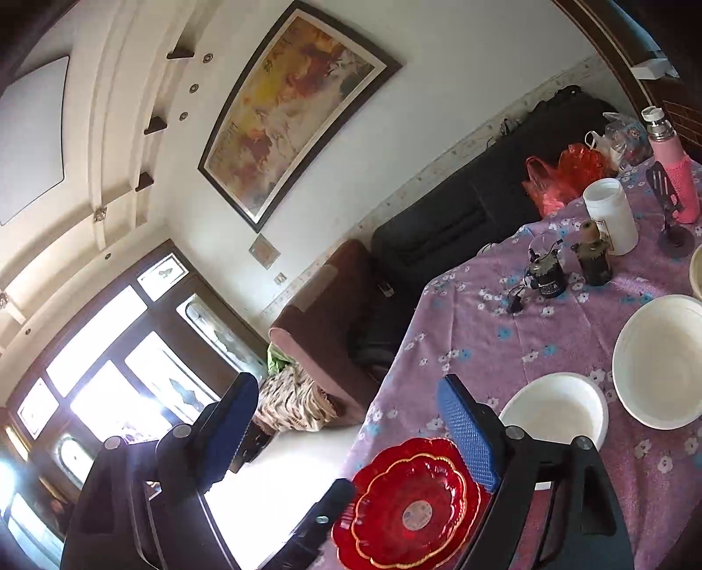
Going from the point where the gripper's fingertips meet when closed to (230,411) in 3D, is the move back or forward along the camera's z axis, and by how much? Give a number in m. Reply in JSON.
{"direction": "back", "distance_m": 0.045}

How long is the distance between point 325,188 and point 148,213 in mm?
2373

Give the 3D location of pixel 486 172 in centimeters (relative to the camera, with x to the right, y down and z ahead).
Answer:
(75.4, -69.8, 118.6)

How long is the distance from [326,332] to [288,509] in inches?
52.82

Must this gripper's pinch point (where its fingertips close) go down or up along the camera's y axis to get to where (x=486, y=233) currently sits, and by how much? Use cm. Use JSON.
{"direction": "up", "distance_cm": 40.7}

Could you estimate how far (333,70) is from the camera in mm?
1302

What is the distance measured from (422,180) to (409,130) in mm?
350

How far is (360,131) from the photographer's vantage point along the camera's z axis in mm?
1549

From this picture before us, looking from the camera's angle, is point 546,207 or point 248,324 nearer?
point 546,207

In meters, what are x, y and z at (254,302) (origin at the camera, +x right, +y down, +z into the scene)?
(-1.156, 0.002, 3.246)

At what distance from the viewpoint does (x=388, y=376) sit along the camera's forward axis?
22.75 inches

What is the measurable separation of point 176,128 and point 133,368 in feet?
8.558

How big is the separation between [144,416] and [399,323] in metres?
2.891

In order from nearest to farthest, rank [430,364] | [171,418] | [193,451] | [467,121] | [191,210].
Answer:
[193,451] → [430,364] → [467,121] → [171,418] → [191,210]

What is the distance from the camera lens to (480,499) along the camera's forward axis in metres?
0.190

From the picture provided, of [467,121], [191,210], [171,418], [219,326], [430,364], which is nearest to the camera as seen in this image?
[430,364]

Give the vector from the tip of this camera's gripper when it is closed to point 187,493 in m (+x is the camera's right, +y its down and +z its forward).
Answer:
(-0.044, 0.015, -0.080)

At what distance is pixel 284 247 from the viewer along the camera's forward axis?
248.0 cm

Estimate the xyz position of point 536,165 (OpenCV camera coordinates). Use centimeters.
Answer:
(77.4, -55.6, 79.0)

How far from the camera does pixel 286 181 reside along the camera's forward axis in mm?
2009

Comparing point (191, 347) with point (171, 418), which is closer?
point (171, 418)

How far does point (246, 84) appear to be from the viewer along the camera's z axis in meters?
1.543

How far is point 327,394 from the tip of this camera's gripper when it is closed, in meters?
1.616

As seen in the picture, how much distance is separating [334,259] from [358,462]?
155.1 cm

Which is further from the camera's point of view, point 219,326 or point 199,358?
point 219,326

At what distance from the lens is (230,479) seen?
7.881ft

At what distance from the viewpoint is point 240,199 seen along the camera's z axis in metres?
2.318
